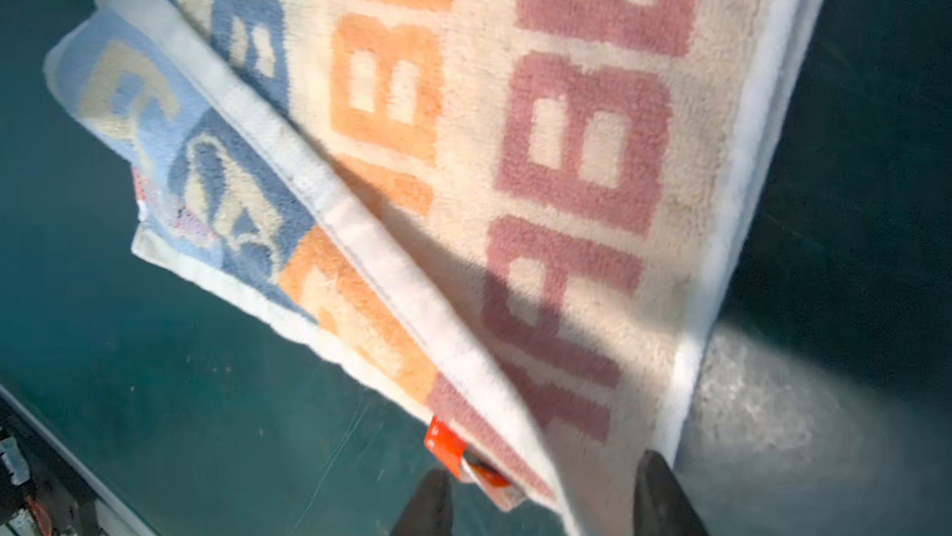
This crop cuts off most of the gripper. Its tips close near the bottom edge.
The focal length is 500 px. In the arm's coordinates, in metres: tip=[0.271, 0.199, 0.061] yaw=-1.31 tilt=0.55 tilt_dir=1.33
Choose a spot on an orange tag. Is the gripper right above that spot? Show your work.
Orange tag: at (446, 441)
Going straight down, the gripper lands at: (592, 386)
Gap right in the image: about -0.046 m
Gap up in the image: about -0.027 m
Image right, in the arm's axes = (cos(yaw), sin(yaw)) = (cos(-1.31), sin(-1.31)) = (0.258, -0.966)
Image up, in the arm's axes = (-sin(yaw), cos(yaw)) = (0.966, 0.258)
Move = gap right * image right + gap up * image up = -0.046 * (0.258, -0.966) + (-0.027) * (0.966, 0.258) = (-0.038, 0.037) m
Goal = tip + move = (0.271, 0.199) + (-0.038, 0.037) = (0.233, 0.236) m
Distance to move = sqrt((-0.038)^2 + 0.037^2) = 0.053 m
Lined up (within 0.02 m)? 0.053 >= 0.02, so no
